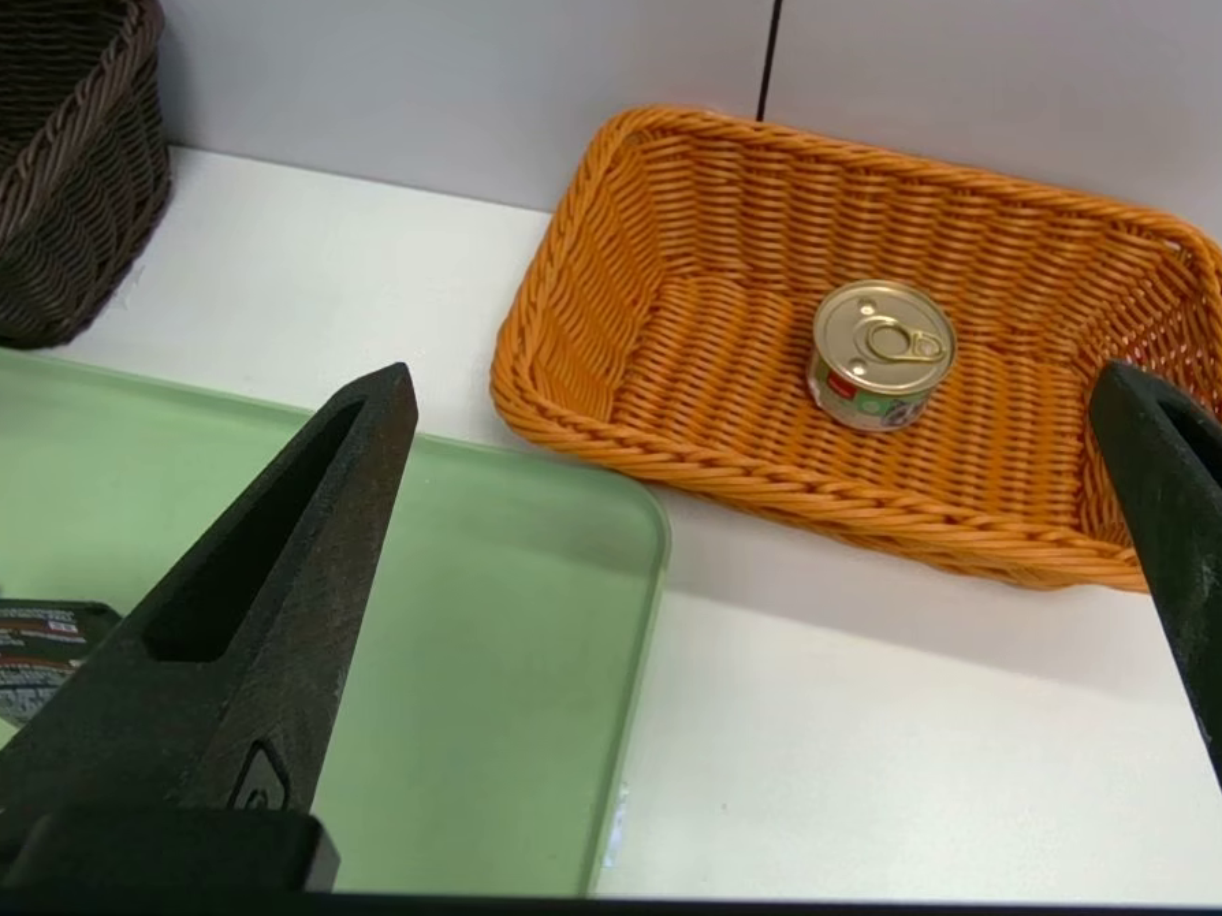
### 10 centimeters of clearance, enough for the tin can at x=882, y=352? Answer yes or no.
yes

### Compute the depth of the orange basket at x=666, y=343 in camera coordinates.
Depth: 45.0 centimeters.

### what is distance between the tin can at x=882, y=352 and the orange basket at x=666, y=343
About 10.8 centimeters, straight-line.

